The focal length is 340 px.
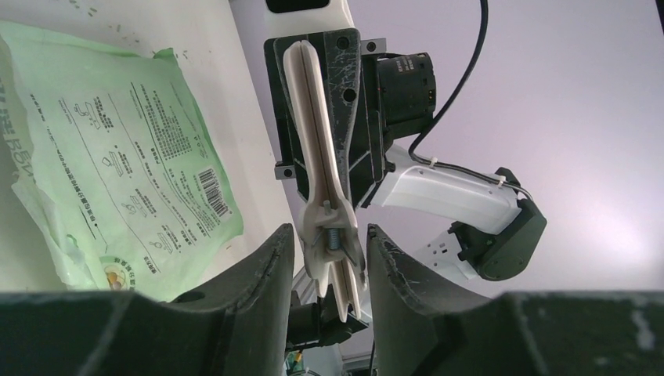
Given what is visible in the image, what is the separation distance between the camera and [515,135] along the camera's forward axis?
0.781 m

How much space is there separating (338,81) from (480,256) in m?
0.341

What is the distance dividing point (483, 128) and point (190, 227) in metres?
0.687

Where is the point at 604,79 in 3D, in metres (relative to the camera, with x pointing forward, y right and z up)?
(0.733, 0.596, 0.242)

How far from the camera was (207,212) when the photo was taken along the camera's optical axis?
0.406 metres

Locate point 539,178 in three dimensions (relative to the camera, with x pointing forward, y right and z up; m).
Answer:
(0.786, 0.484, 0.025)

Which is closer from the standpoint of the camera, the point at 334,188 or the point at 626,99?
the point at 334,188

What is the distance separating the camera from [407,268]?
92mm

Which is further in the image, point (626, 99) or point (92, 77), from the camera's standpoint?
point (626, 99)

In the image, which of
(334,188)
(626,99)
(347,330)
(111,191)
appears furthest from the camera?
(626,99)

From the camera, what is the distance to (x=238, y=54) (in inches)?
30.37

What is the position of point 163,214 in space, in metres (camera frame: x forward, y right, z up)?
(0.349, -0.177, -0.026)

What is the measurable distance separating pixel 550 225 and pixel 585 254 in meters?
0.108

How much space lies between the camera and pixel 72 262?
0.221 metres

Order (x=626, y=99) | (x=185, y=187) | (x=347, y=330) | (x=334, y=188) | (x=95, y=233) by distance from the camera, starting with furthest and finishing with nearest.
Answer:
(x=626, y=99)
(x=347, y=330)
(x=185, y=187)
(x=95, y=233)
(x=334, y=188)

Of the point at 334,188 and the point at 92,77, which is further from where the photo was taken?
the point at 92,77

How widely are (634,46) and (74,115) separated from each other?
0.996m

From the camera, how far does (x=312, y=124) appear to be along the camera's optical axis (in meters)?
0.138

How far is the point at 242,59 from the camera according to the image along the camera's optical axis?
78.3 cm

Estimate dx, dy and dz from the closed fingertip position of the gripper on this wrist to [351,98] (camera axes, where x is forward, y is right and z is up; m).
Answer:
(0.047, 0.012, 0.071)

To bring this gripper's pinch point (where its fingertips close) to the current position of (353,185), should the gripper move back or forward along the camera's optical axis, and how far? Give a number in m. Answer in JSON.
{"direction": "forward", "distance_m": 0.075}

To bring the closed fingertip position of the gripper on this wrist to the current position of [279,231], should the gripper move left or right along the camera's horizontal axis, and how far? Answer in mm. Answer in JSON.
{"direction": "left", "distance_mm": 19}

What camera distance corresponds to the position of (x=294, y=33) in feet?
0.686

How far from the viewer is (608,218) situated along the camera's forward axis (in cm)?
77.1

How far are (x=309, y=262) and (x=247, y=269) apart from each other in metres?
0.066

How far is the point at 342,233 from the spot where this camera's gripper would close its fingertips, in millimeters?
7

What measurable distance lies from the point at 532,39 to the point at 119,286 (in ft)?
2.910
